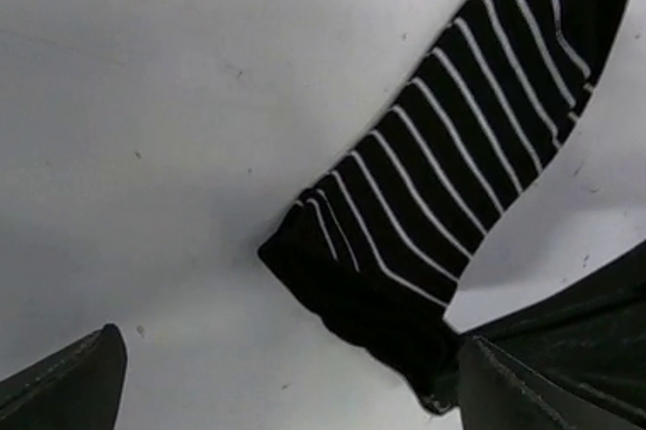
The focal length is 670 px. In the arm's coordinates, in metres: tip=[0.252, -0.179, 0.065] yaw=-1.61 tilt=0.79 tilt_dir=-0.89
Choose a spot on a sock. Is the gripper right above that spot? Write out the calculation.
Sock: pixel (376, 243)
Going straight down, the gripper lands at: (176, 269)
Offset right in the picture ≈ 0.071 m
Offset up in the picture ≈ -0.005 m (measured parallel to the ground, though from here the point appears above the landing spot)
Picture right, in the arm's axes = (cos(yaw), sin(yaw)) = (cos(-1.61), sin(-1.61)) = (-0.039, -0.999)
Picture up, in the arm's axes = (-sin(yaw), cos(yaw)) = (0.999, -0.039)
Move = offset right × picture right + offset up × picture up = 0.071 × (-0.039, -0.999) + (-0.005) × (0.999, -0.039) = (-0.008, -0.071) m
Goal = tip + move = (0.252, -0.179) + (-0.008, -0.071) = (0.244, -0.250) m
Length of the move = √((-0.008)² + (-0.071)²) = 0.071 m
Lined up (within 0.02 m)? 0.071 ≥ 0.02, so no
